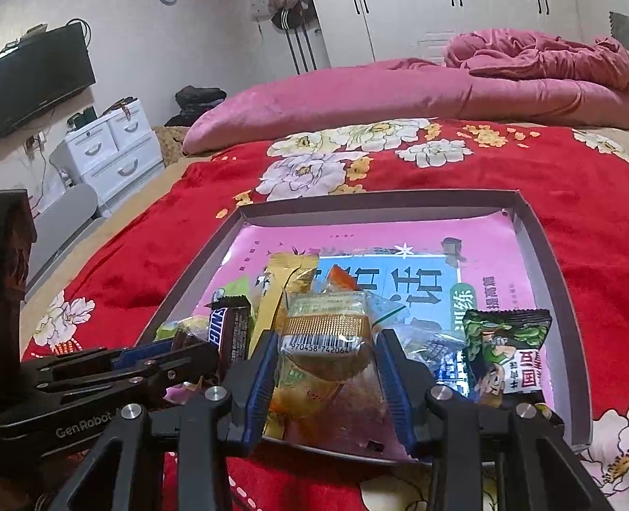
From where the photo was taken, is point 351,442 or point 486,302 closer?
point 351,442

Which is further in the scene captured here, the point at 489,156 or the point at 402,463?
the point at 489,156

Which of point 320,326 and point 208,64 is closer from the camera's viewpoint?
point 320,326

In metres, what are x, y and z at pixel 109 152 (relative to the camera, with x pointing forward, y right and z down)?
(1.169, -1.065, -0.534)

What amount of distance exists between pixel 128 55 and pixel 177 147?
1.00 m

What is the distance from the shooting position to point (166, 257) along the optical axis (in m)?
0.34

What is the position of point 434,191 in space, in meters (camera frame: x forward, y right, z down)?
(0.252, 0.111, -0.061)

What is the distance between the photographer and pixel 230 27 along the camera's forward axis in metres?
2.29

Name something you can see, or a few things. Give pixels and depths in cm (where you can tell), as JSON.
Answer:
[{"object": "clear-wrapped cake", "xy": [326, 334]}, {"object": "green-and-black pack", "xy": [509, 353], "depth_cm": 9.9}]

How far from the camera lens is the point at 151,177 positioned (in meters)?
1.44

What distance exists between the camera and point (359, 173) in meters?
0.36

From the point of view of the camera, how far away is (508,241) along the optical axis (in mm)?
208

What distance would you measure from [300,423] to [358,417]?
0.03 metres

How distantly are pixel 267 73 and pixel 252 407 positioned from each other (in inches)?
143.35

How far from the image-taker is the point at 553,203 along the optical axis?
8.55 inches

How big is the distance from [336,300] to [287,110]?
60.3 centimetres

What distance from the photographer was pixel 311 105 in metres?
0.59

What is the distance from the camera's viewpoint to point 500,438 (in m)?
0.06
